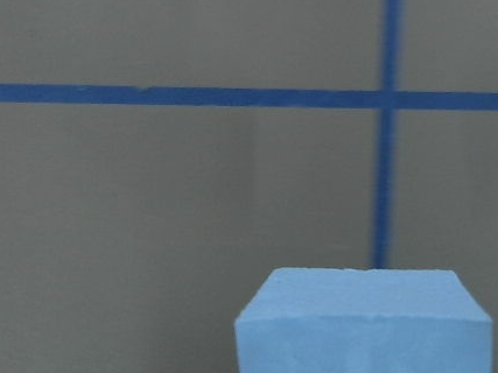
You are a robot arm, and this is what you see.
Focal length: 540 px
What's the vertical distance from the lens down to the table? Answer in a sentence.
The camera is 31.0 centimeters above the table.
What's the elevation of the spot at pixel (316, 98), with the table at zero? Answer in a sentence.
The spot at pixel (316, 98) is 0.0 centimeters above the table.
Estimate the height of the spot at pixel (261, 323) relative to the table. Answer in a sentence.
The spot at pixel (261, 323) is 16.8 centimeters above the table.
